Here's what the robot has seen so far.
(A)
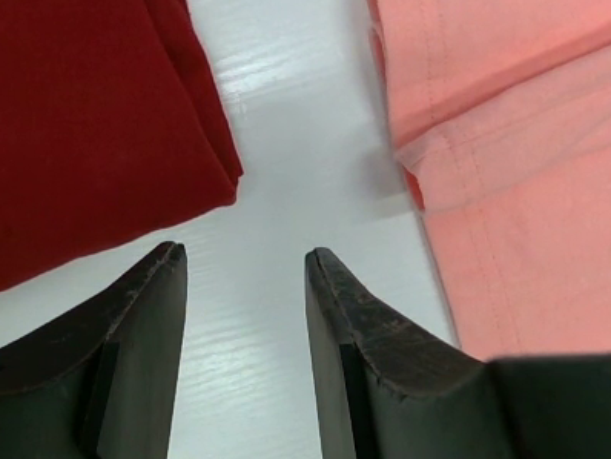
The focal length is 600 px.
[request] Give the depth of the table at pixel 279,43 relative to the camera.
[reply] 23.5 cm
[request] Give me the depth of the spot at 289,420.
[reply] 26.3 cm
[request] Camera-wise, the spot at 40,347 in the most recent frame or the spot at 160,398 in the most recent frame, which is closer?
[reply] the spot at 40,347 in the most recent frame
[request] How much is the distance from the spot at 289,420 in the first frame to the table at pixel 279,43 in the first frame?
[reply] 15.8 cm
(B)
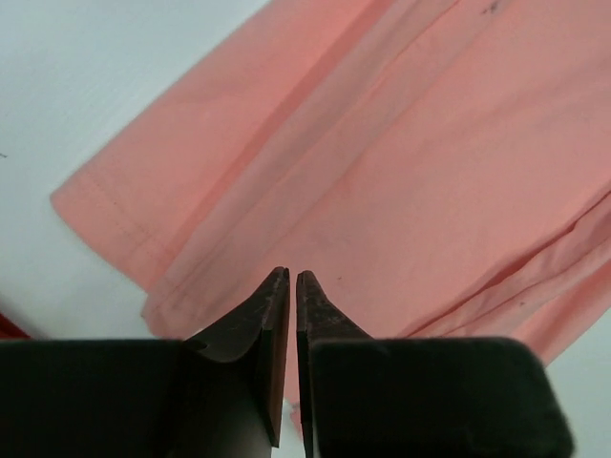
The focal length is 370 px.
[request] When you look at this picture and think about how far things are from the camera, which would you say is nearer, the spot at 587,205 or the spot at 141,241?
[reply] the spot at 141,241
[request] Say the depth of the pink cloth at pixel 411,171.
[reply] 20.3 cm
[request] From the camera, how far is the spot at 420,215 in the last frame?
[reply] 20.8 cm
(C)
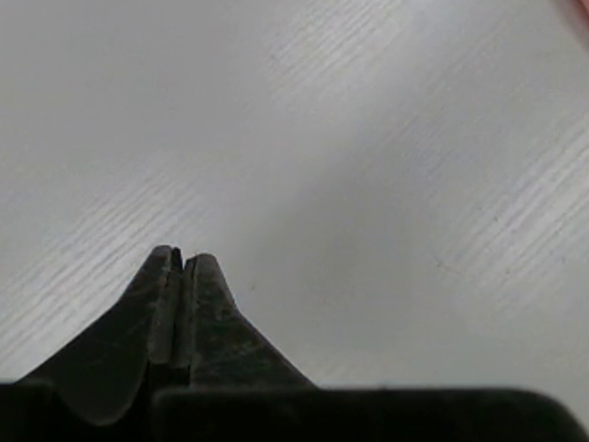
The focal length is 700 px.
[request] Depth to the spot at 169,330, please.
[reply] 9.8 cm
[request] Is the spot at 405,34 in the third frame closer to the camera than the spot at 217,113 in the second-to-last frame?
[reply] no
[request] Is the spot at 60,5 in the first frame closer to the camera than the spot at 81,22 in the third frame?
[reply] yes
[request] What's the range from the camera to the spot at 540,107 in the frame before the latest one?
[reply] 20.3 cm
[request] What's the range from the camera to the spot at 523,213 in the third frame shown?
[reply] 32.1 cm
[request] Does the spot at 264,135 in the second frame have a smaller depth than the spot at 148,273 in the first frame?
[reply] no
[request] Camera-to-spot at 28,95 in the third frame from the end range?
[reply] 20.0 cm
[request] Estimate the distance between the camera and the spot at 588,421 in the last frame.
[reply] 32.3 cm
